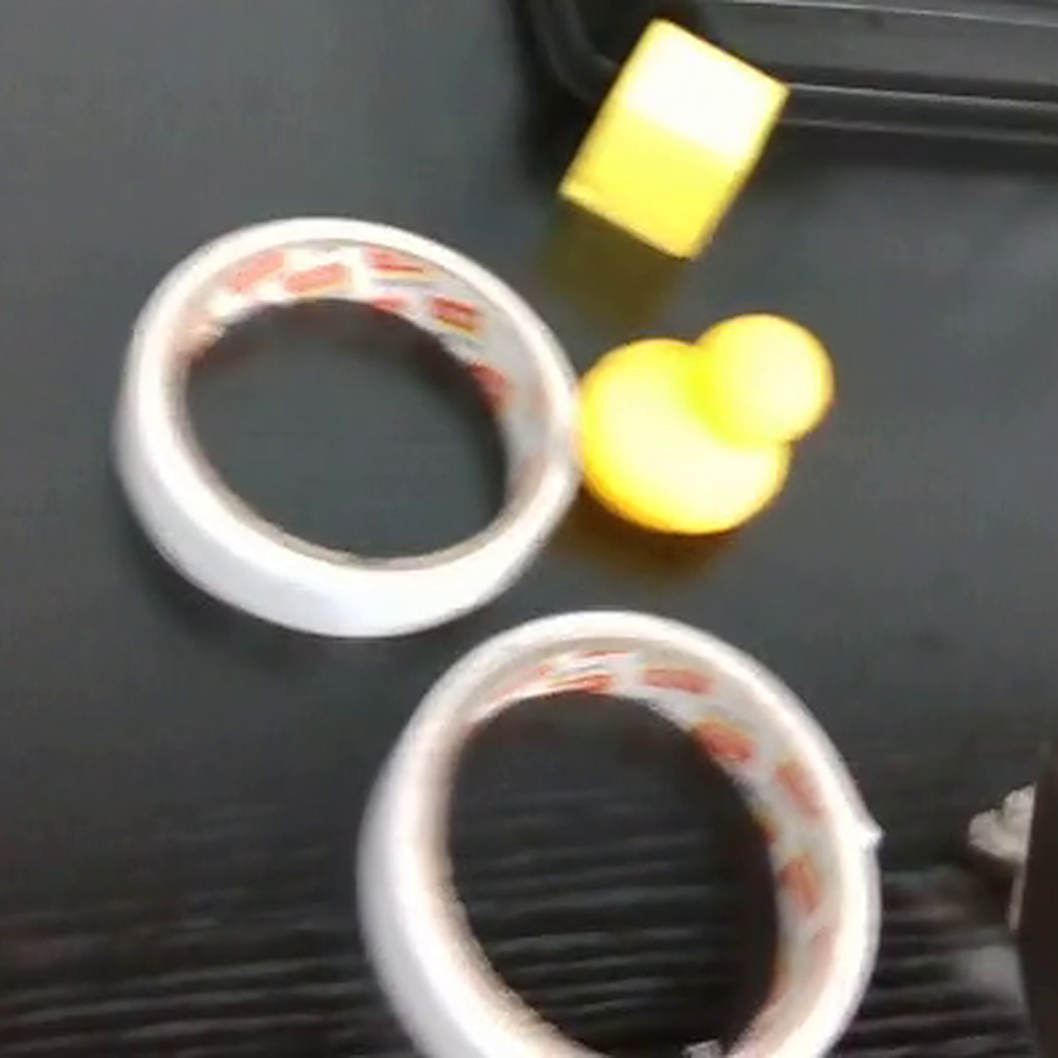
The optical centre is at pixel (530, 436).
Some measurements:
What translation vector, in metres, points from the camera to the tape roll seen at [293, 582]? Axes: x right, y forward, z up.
(-0.046, 0.312, -0.028)
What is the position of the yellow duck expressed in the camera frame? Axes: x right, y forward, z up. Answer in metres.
(0.034, 0.356, 0.002)
